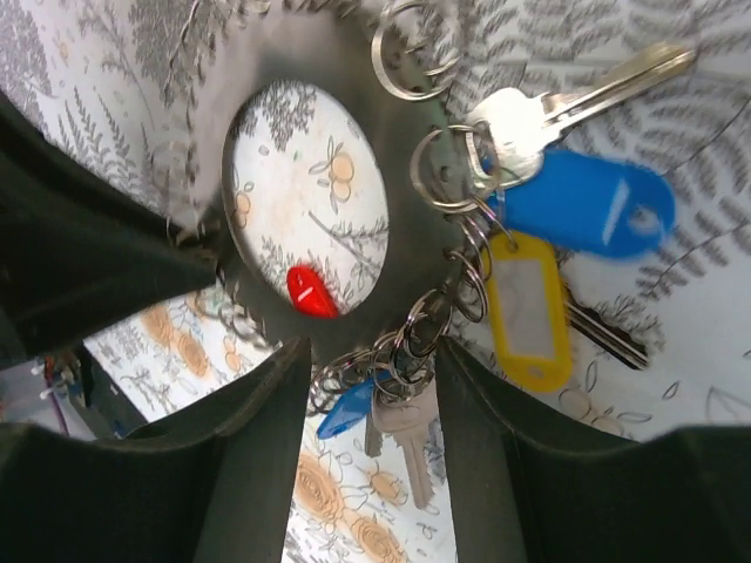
[request] Does the blue tag at (588,204) lie within pixel columns width / 2 to width? Return JSON.
[reply] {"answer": "yes"}
[request] For a viewer looking at a mirror reflection of this photo, which item sits on the left-hand side, the yellow tag at (525,287) or the red tag at (311,299)? Return JSON.
[reply] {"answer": "the yellow tag"}
[request] If a second camera were placed far out along the first camera's view direction, facing back at it, which object would it see as more distant, the red tag at (311,299) or the blue tag at (588,204)? Return JSON.
[reply] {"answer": "the blue tag"}
[request] If the blue tag at (588,204) started tipping sideways toward the red tag at (311,299), which side of the blue tag at (588,204), right or left as the camera sees it, would need a brace? Return JSON.
[reply] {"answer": "left"}
[request] To group a napkin with the yellow tag at (525,287), which side of the photo, right or left, should it be placed on? Return JSON.
[reply] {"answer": "right"}
